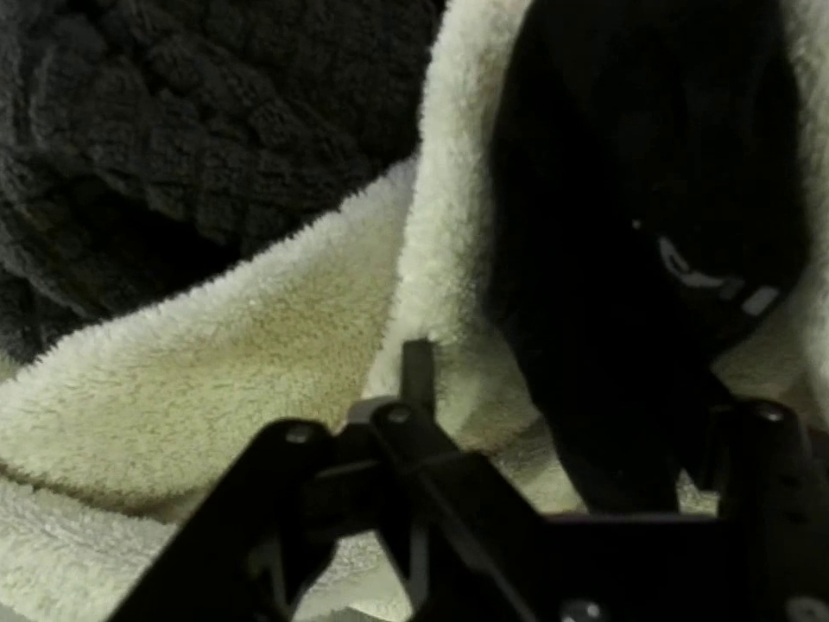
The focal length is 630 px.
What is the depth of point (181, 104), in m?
0.17
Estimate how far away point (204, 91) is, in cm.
17.3
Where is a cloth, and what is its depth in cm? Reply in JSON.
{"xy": [50, 456], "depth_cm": 19.1}
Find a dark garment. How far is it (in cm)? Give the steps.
Pixel: (653, 227)
Edges: (494, 255), (806, 255)
Apparent size = 806 - 494 = 312 px
Real size: about 7.3 cm
Distance = focal length * real size / apparent size = 630 * 7.3 / 312 = 14.7 cm
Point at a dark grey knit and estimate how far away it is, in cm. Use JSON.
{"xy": [119, 139], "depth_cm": 16.1}
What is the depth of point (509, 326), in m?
0.16
